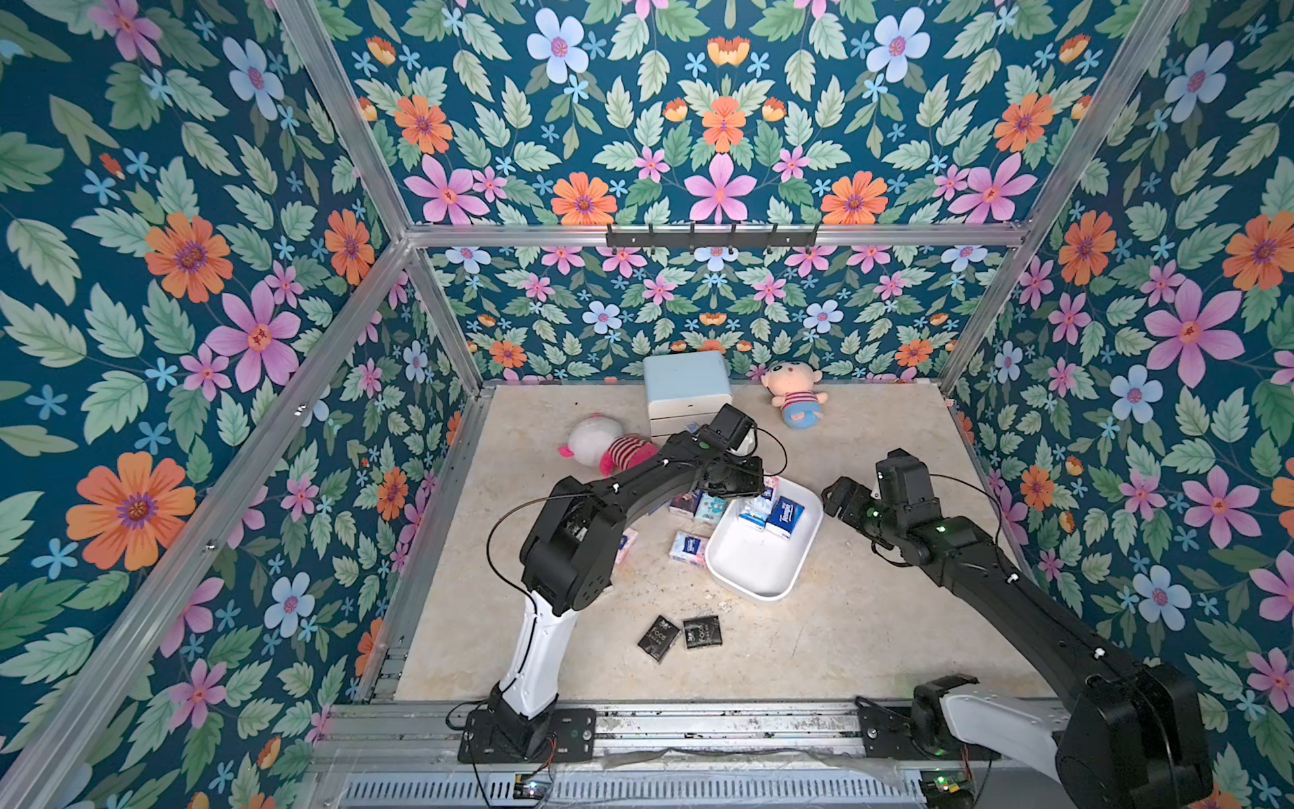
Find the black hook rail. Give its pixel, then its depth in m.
(651, 240), 0.939 m
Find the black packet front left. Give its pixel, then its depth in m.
(661, 633), 0.830 m
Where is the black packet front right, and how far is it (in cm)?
(699, 632), 83.3 cm
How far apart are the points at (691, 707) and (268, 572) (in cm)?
64.1
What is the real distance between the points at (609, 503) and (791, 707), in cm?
49.1
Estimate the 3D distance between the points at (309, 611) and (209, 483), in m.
0.268
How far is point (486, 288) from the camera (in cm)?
105.5
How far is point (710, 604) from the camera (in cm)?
88.5
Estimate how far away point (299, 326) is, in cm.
72.5
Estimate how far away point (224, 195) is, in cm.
61.4
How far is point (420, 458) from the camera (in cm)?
105.7
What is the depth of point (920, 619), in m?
0.873
